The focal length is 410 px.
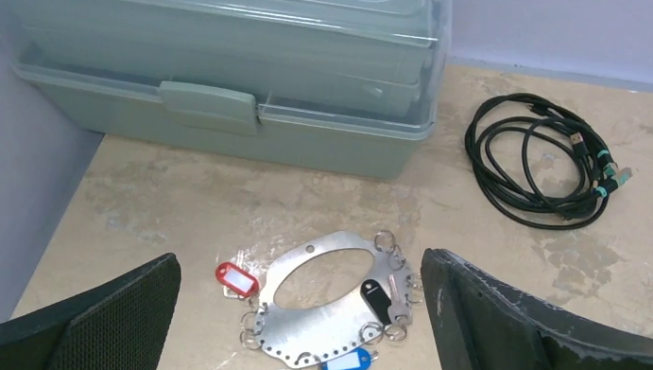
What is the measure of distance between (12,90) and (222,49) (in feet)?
0.761

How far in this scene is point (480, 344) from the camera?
0.315 ft

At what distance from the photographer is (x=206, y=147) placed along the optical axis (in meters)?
0.478

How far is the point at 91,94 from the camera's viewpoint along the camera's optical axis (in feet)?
1.356

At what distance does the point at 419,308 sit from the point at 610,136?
361 mm

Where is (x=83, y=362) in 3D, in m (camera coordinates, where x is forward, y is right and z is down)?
(0.082, -0.050, 0.036)

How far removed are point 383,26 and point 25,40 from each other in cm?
34.2

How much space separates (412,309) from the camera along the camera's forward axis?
0.412 m

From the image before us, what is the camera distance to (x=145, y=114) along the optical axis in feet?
1.408

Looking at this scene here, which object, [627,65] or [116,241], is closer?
[116,241]

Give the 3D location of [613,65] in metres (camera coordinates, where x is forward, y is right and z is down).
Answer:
(0.590, 0.423, -0.175)

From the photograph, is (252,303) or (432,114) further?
(252,303)

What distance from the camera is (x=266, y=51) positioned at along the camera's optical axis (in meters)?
0.346

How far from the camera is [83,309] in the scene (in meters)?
0.088

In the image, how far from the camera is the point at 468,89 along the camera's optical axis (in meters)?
0.565

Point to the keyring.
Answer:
(295,327)

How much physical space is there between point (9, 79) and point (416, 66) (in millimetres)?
394

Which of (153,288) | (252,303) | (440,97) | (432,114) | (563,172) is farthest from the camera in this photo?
(440,97)
